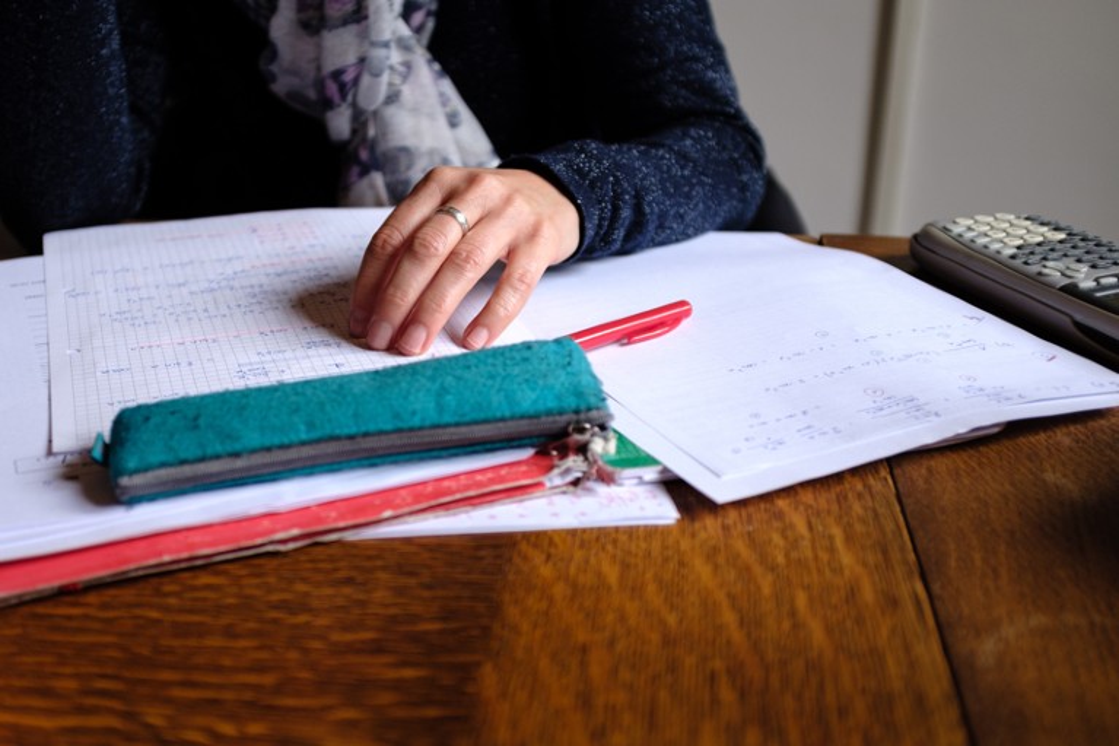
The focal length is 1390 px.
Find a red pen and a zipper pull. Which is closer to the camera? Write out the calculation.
Red pen: at (635, 327), depth ≈ 64.5 cm
Zipper pull: at (584, 453), depth ≈ 54.1 cm
Comparison: 54.1 < 64.5
Answer: zipper pull
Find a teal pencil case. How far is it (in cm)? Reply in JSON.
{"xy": [355, 421], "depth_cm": 52.2}
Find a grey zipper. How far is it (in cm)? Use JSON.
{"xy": [349, 453], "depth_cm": 52.7}
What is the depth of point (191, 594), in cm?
49.7
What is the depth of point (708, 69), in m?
0.904
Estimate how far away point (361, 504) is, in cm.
52.2
